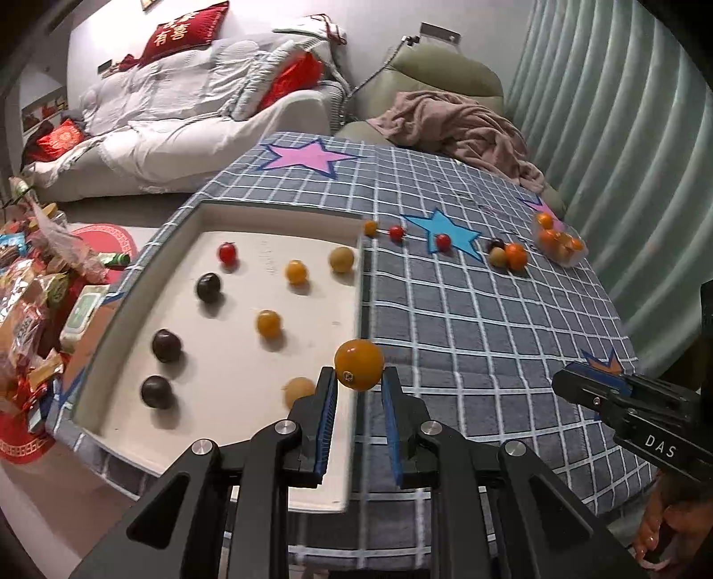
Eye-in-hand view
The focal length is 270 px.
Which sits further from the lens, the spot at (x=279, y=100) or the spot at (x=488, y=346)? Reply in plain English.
The spot at (x=279, y=100) is further.
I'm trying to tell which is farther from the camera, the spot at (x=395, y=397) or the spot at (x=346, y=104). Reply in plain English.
Farther: the spot at (x=346, y=104)
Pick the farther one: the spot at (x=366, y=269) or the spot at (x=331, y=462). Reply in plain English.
The spot at (x=366, y=269) is farther.
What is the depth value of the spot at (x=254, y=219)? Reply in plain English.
Close to 30.3cm.
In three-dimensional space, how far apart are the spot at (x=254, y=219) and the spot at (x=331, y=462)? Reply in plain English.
It's about 27.3cm.
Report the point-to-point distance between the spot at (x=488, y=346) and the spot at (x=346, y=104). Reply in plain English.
It comes to 124.7cm.
